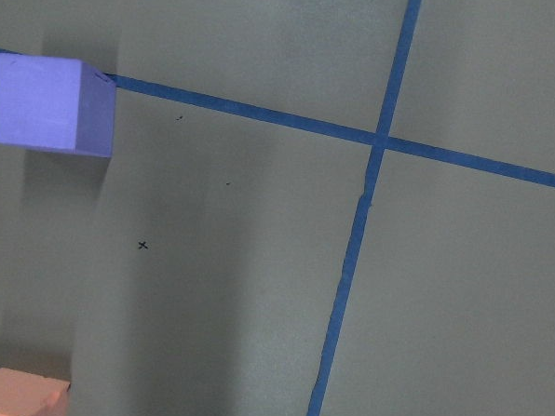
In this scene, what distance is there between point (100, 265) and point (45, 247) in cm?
4.7

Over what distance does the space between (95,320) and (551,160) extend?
386 millimetres

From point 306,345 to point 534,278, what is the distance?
188 mm

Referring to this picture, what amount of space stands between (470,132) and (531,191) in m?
0.067

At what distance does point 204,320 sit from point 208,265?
0.045 metres

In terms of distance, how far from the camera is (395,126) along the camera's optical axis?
34.1 centimetres

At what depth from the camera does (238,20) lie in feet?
1.114

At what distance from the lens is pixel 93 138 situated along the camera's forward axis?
31.1 centimetres

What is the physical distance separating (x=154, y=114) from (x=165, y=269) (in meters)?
0.124

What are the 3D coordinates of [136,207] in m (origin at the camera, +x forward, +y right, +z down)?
(0.345, -0.113, -0.001)

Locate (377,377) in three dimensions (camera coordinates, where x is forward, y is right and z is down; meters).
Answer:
(0.347, 0.081, 0.137)

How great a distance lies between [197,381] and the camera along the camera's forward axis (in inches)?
13.75

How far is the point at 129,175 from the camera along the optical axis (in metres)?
0.344

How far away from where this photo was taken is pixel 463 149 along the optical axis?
13.42 inches

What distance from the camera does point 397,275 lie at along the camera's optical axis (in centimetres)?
34.5

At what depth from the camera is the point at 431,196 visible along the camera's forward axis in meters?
0.342

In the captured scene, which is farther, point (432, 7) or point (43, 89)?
point (432, 7)

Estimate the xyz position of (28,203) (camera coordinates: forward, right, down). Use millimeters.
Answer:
(346, -202, -4)

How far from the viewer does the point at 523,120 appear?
34.0 centimetres

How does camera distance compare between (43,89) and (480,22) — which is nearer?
(43,89)
